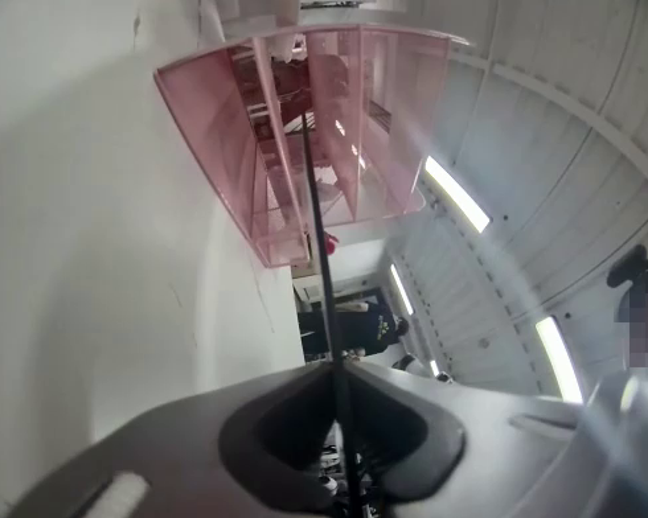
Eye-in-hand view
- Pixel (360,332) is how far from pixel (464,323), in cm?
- about 212 centimetres
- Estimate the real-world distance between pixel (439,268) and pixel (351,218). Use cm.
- about 343 centimetres
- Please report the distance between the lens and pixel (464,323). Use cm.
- about 261 centimetres
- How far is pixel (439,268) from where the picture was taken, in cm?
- about 311 centimetres
